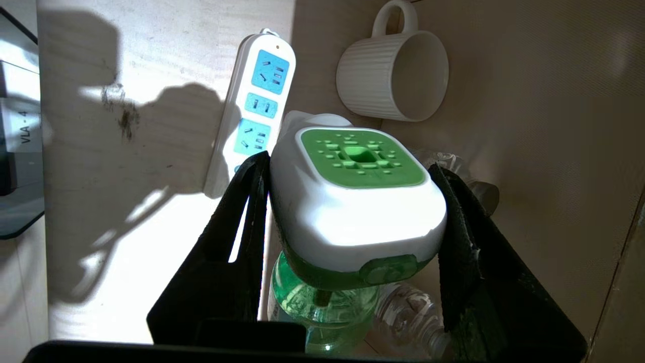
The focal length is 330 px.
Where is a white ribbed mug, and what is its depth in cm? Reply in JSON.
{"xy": [377, 84], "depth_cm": 34.2}
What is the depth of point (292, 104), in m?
0.377
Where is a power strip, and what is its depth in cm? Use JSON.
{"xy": [265, 63], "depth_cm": 31.5}
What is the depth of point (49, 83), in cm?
25.7
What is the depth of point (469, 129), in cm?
35.7
